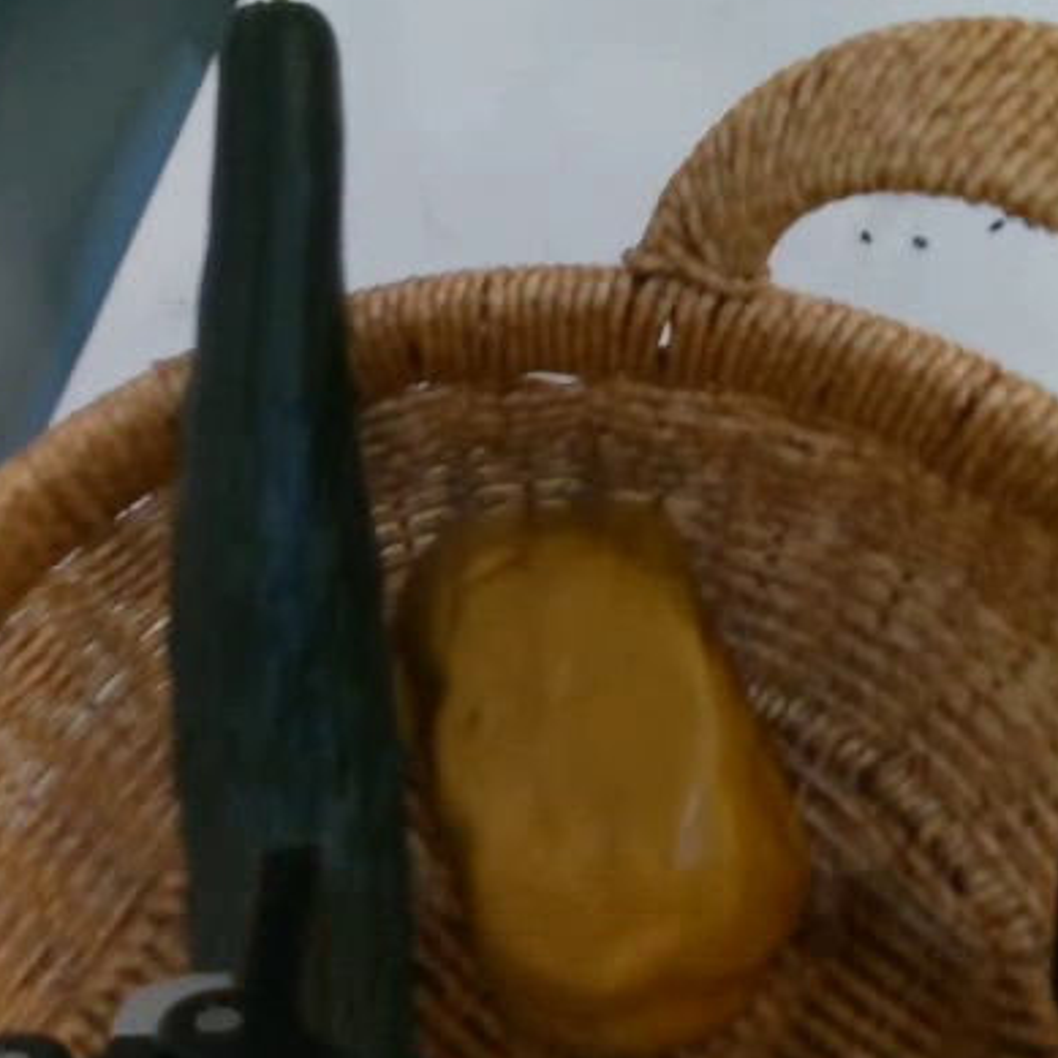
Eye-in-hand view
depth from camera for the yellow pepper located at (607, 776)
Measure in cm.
Looks like 25.3 cm.

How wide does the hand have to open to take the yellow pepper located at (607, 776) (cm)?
5.3 cm

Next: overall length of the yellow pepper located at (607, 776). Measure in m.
Best guess, 0.092 m.

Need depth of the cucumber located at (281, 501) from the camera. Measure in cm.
It's roughly 24.2 cm from the lens.

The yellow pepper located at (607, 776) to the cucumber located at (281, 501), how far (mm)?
Looks like 66 mm.

